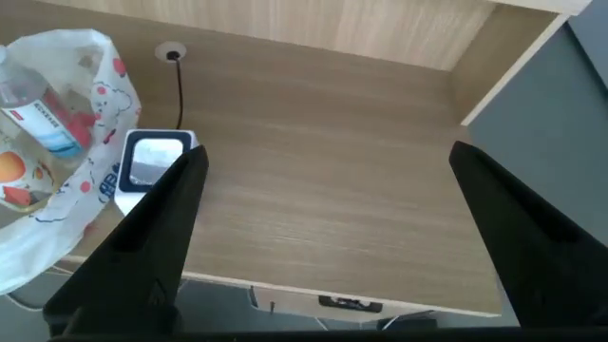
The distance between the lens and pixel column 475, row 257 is 46 cm.
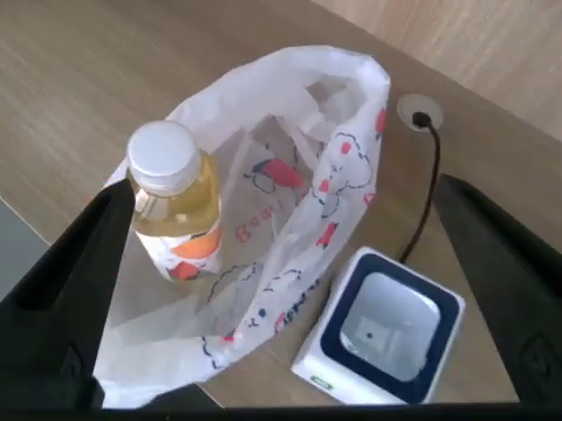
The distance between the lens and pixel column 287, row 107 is 36 cm.
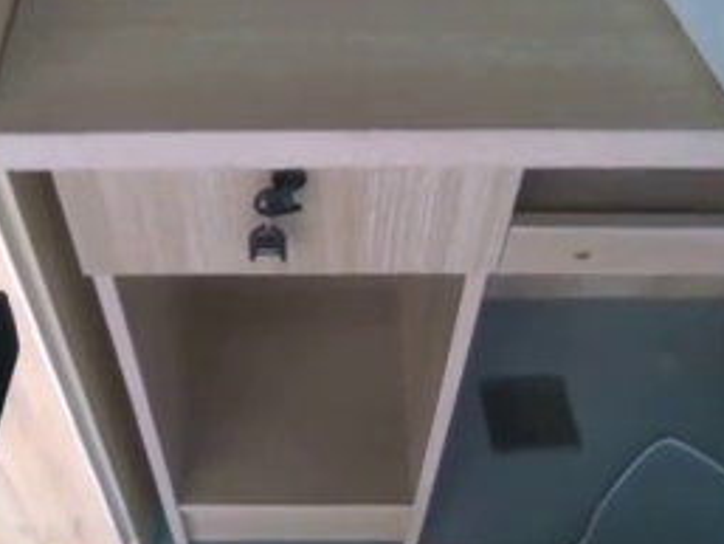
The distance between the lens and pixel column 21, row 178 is 59 cm.
